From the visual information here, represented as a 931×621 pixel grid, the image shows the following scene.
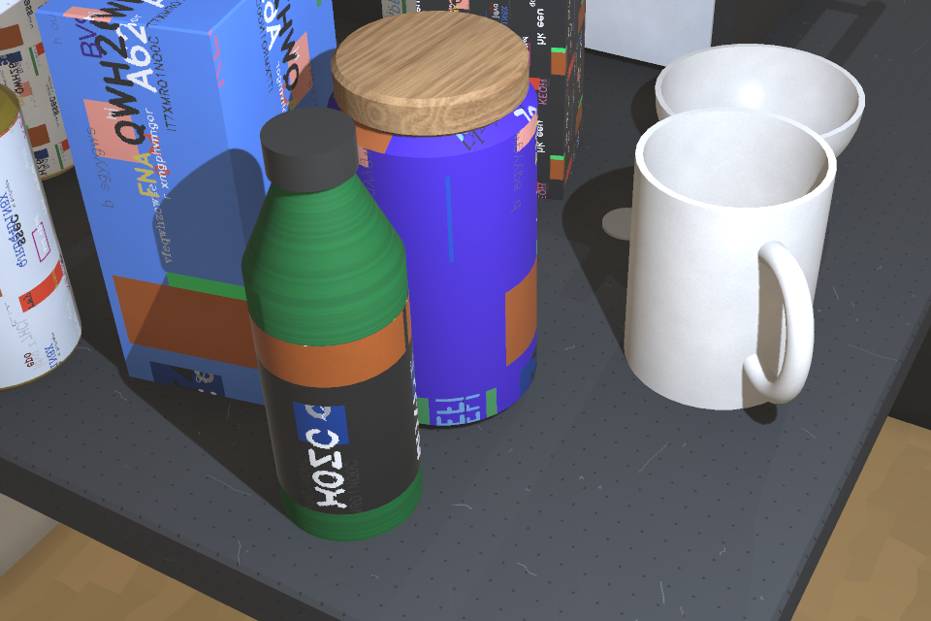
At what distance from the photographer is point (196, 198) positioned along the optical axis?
1.572 ft

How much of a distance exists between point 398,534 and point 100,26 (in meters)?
0.212

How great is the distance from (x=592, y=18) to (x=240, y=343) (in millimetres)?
335

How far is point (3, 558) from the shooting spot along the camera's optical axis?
1.485m

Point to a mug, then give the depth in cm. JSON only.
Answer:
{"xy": [726, 256], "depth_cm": 48.1}

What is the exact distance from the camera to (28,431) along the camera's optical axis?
53.2cm

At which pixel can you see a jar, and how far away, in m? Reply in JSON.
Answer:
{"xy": [453, 196], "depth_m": 0.450}

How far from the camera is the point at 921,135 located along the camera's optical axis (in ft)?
2.269

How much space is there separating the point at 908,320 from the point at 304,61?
287mm

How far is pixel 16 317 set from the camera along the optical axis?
0.531 meters

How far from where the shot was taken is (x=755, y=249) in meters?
0.478

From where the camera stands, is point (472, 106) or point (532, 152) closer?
point (472, 106)

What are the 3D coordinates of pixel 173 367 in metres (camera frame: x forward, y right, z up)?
(0.543, -0.124, -0.024)

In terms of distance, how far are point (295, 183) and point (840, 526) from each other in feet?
4.113

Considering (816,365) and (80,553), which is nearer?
(816,365)

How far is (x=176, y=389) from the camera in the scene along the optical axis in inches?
21.64

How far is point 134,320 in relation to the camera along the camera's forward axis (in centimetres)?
53.3

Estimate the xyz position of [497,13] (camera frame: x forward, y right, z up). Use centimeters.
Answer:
(59.6, 1.5, 13.8)

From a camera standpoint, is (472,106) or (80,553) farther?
(80,553)
